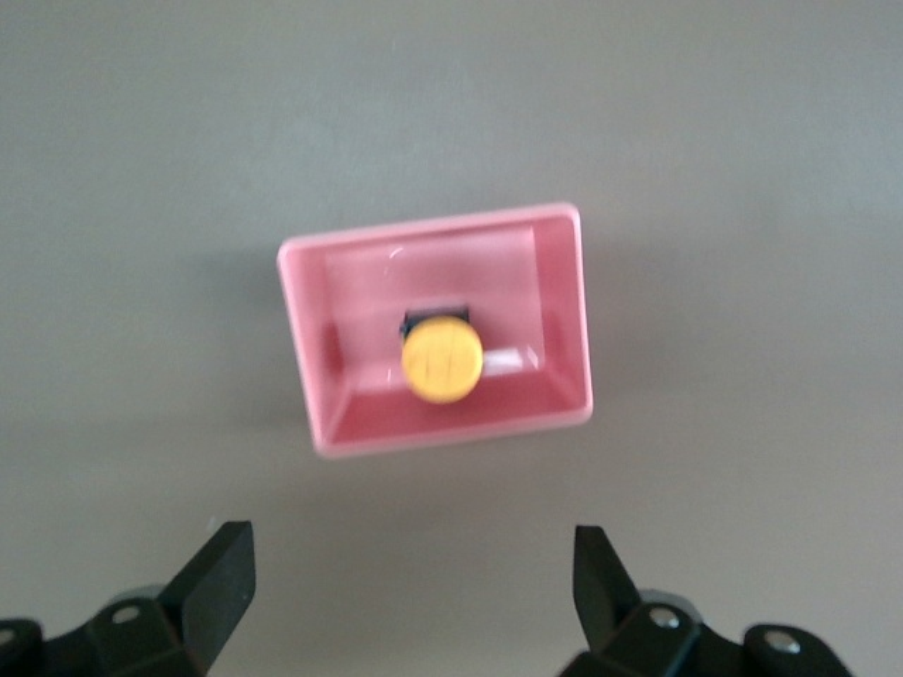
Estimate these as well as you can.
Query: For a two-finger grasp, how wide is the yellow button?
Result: 37 millimeters.
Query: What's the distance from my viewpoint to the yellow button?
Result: 257 millimeters.
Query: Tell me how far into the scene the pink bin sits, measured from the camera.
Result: 329 millimeters.
